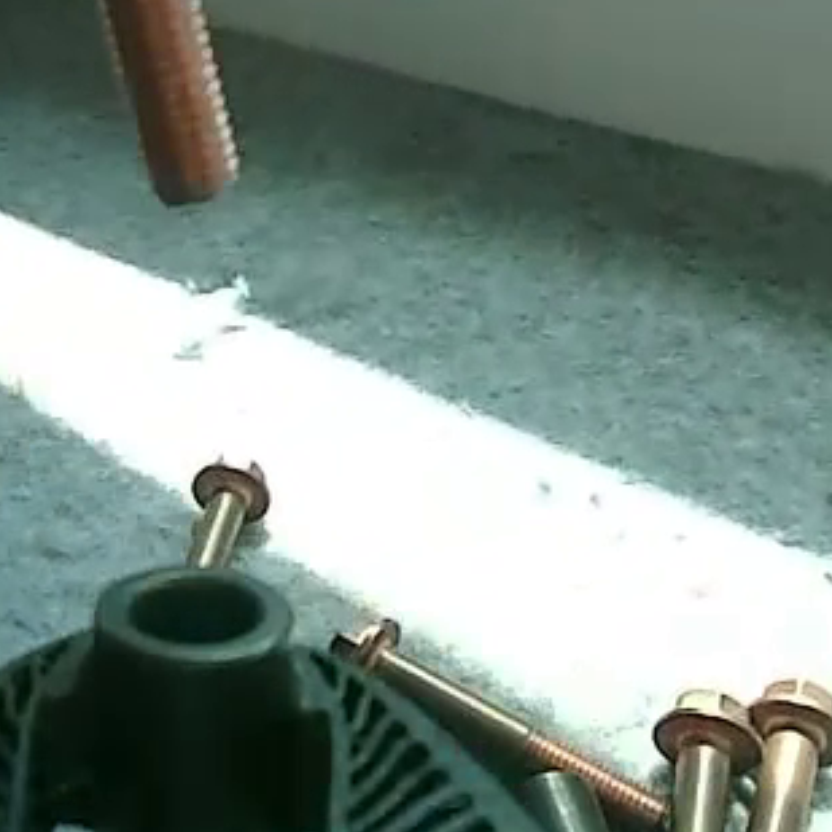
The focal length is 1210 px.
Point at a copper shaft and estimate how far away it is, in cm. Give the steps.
Position in the image: (634, 803)
Edge pixels: (344, 639), (663, 825)
Size in pixels = sqrt((663 - 344)**2 + (825 - 639)**2) = 369 px
Real size ~ 7.1 cm
Depth = focal length * real size / size in pixels = 1210 * 7.1 / 369 = 23.3 cm
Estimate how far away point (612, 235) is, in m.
0.42
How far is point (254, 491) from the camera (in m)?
0.31
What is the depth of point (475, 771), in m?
0.10
